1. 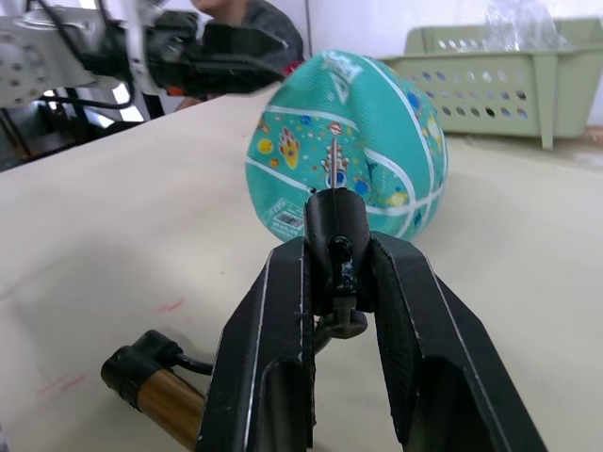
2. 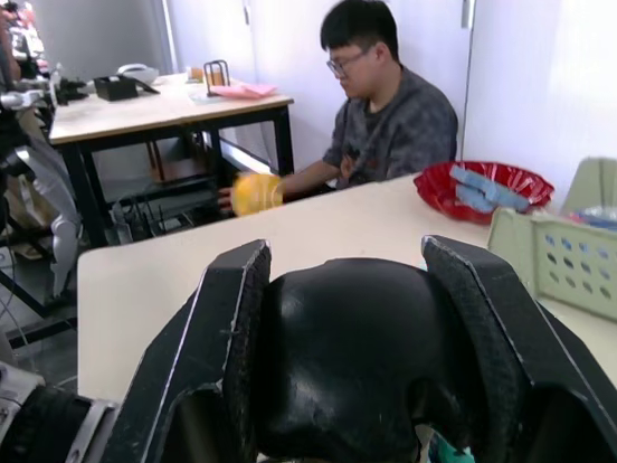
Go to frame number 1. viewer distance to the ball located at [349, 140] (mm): 277
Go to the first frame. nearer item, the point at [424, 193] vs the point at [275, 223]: point at [424, 193]
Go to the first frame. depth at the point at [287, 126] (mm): 295
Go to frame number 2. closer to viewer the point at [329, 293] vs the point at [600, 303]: point at [329, 293]
